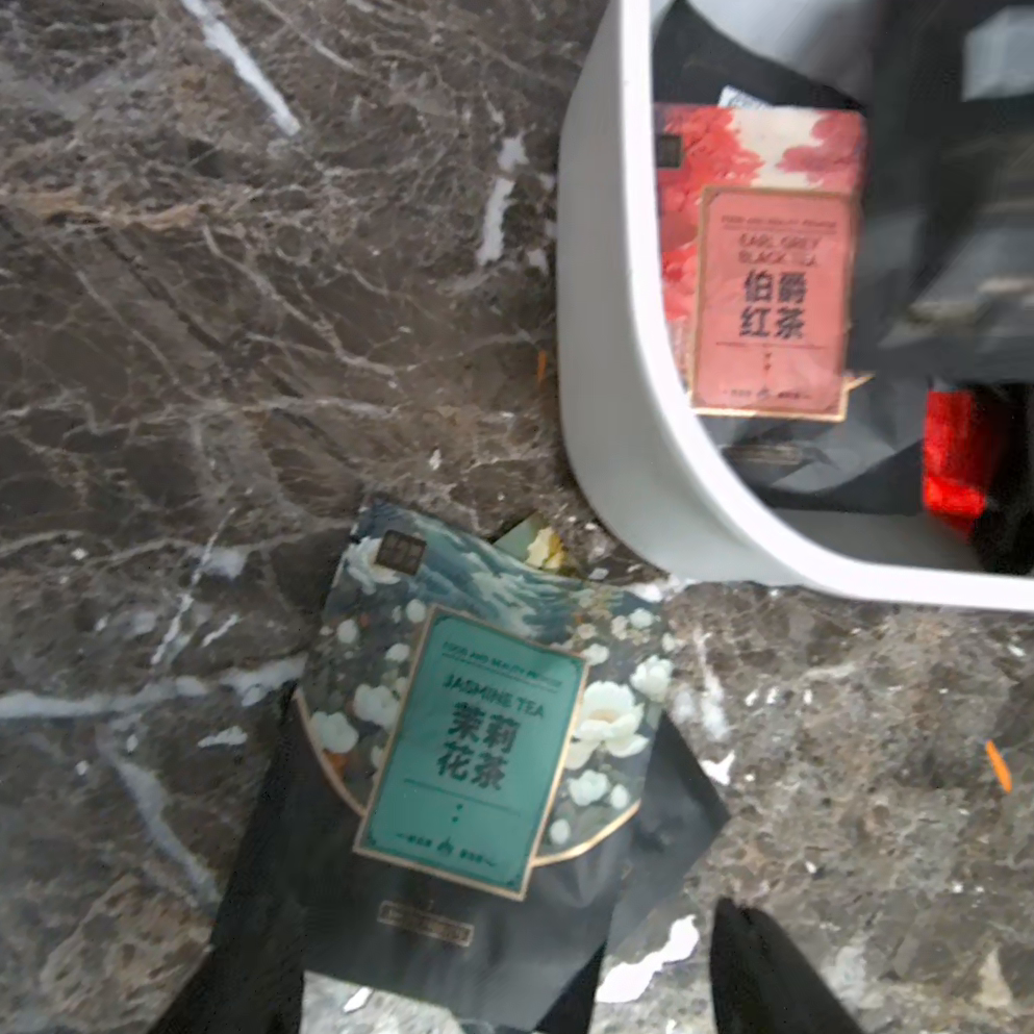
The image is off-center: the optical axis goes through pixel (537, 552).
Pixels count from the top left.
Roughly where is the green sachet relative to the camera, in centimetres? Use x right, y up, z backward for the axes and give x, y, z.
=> -1.0, -4.0, -14.6
